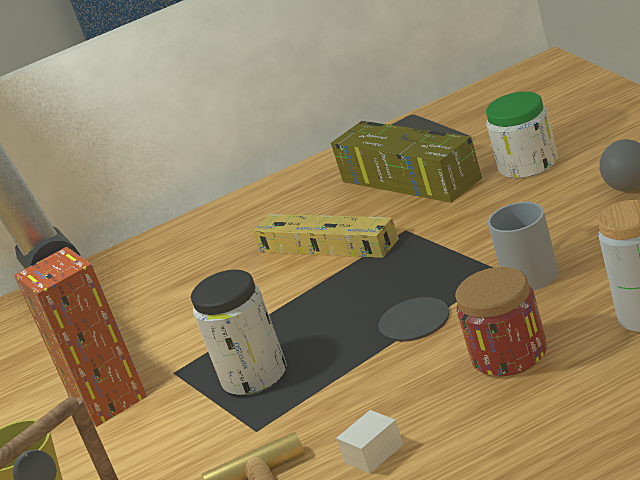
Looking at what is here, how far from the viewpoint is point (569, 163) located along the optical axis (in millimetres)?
1989

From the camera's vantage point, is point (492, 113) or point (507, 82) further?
point (507, 82)

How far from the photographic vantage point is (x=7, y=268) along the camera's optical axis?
2182mm

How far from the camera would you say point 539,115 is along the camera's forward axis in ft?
6.419

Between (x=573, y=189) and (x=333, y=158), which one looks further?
(x=333, y=158)

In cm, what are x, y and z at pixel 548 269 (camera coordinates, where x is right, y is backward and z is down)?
(27.1, -173.7, 3.5)

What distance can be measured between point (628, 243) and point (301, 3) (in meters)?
0.835

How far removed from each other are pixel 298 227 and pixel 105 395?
1.243 feet

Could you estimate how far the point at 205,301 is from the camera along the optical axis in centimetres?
167.1

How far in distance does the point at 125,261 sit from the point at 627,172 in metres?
0.733

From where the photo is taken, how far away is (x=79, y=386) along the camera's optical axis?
5.675 ft

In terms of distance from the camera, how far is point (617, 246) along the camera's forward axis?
155.0cm

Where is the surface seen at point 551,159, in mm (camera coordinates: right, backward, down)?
(313, -1982, -109)

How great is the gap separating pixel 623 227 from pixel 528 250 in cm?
19.3

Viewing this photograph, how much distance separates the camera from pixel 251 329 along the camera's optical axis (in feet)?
5.512

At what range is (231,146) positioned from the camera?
224.9 centimetres

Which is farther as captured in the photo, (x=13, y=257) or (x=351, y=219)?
(x=13, y=257)
